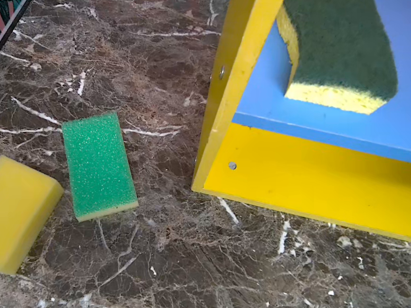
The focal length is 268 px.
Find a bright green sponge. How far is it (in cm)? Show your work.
Pixel: (99, 166)
Endpoints: (87, 118), (107, 214)
Size in pixels = √((107 - 87)² + (214 - 118)²) = 98 px
True size ≈ 11.6 cm
Distance from the camera = focal length · true size / size in pixels = 268 · 11.6 / 98 = 31.7 cm
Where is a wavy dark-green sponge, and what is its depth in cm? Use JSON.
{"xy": [341, 36], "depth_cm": 19.0}
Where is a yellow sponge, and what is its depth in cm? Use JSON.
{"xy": [3, 213], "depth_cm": 27.1}
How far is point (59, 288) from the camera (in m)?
0.276
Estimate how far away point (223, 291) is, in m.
0.282
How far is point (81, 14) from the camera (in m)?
0.427
